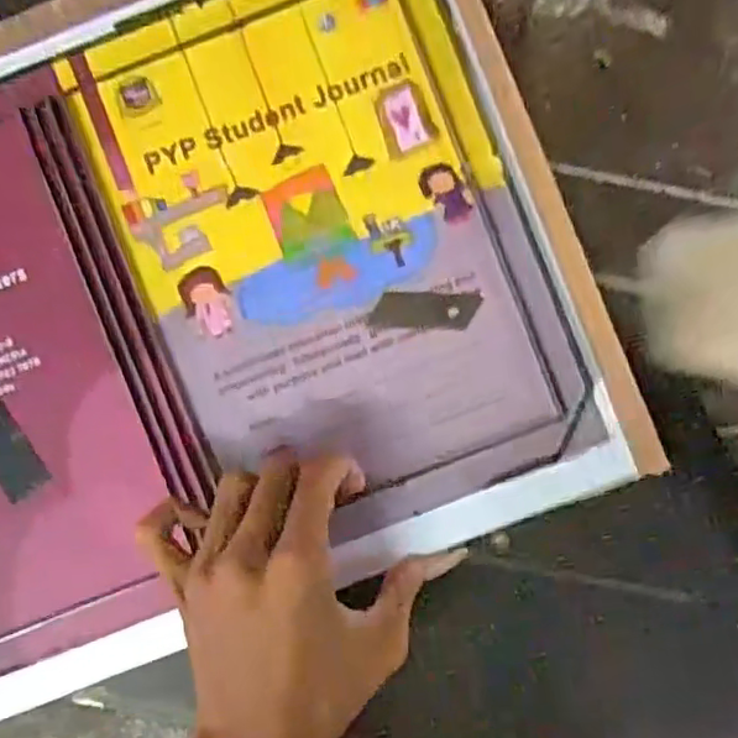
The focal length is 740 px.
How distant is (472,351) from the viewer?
0.37 m

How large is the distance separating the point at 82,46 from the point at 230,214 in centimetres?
10.8

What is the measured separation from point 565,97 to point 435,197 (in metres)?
0.09

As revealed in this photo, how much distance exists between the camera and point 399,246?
1.229 feet

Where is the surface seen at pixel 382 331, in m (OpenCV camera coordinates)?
(0.006, -0.016, 0.369)

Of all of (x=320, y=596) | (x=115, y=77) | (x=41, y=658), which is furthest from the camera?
(x=115, y=77)

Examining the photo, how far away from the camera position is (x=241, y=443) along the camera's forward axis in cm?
35.5

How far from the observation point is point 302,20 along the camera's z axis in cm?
38.8

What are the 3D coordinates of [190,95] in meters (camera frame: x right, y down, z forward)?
(-0.087, -0.130, 0.380)

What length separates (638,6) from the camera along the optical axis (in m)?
0.42

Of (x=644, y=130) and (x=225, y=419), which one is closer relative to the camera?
(x=225, y=419)

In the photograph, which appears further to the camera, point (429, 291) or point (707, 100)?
point (707, 100)

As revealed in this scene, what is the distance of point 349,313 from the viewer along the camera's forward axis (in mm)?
369

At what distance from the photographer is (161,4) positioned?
0.39 metres

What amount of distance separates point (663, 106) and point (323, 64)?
0.17 metres

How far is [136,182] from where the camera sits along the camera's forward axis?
1.218 feet

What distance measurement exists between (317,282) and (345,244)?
0.02 metres

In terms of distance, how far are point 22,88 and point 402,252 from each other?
0.20m

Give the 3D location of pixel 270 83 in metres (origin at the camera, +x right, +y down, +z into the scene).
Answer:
(-0.049, -0.136, 0.382)

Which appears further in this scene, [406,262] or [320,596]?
[406,262]

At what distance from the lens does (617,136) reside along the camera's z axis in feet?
1.34

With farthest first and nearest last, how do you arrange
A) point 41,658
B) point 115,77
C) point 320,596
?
1. point 115,77
2. point 41,658
3. point 320,596

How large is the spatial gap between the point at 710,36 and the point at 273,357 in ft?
0.91
